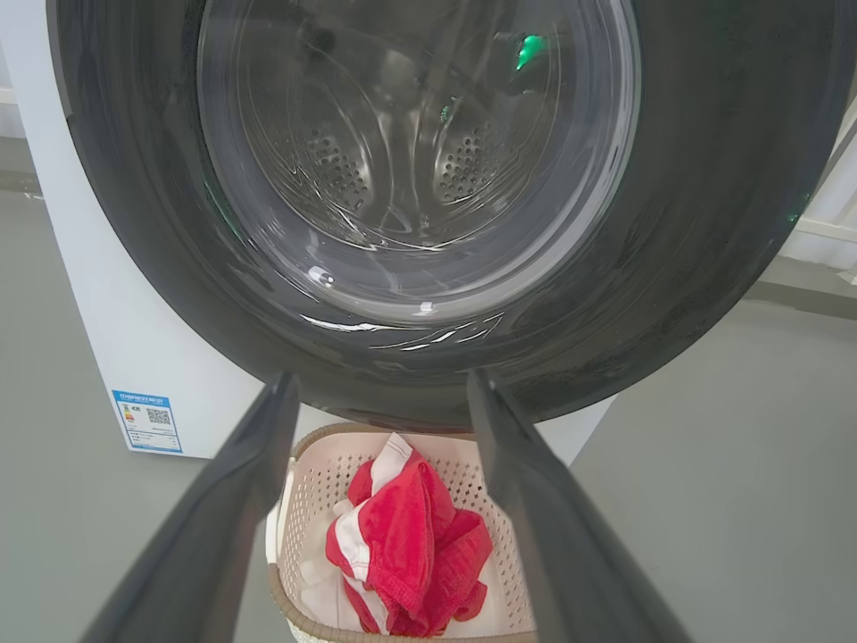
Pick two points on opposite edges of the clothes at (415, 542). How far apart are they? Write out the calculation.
Actual size ≈ 15.5 cm
Edges: (351, 604), (454, 506)
Size in the image = √((454 - 351)² + (604 - 506)²) = 142 px
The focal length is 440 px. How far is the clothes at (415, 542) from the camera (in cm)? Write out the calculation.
Depth = focal length · actual size / size in the image = 440 · 15.5 / 142 = 48.0 cm
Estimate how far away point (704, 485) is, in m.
0.75
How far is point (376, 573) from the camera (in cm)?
44.4
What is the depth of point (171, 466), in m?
0.58
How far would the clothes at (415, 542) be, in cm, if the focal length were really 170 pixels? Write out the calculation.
Depth = focal length · actual size / size in the image = 170 · 15.5 / 142 = 18.6 cm
